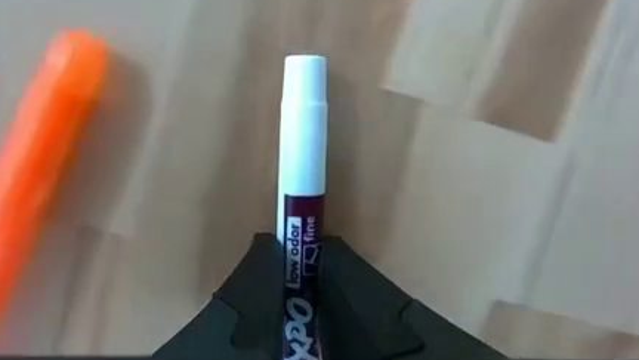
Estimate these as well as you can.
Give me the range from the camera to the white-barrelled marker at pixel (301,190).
Relative to the camera, the white-barrelled marker at pixel (301,190) sits at a depth of 9.1 cm.

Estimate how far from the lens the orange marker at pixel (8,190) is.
The scene depth at the orange marker at pixel (8,190) is 8.4 cm.

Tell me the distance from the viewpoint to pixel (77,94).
By my estimate, pixel (77,94) is 8.5 cm from the camera.

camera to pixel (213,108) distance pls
The camera is separated from pixel (213,108) by 9.6 cm.

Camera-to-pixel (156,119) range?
The depth of pixel (156,119) is 9.4 cm.

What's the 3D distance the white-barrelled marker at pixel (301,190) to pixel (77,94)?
The direct distance between the white-barrelled marker at pixel (301,190) and pixel (77,94) works out to 4.6 cm.

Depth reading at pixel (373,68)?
The distance from the camera to pixel (373,68) is 10.2 cm.

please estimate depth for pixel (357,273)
The scene depth at pixel (357,273) is 8.6 cm.

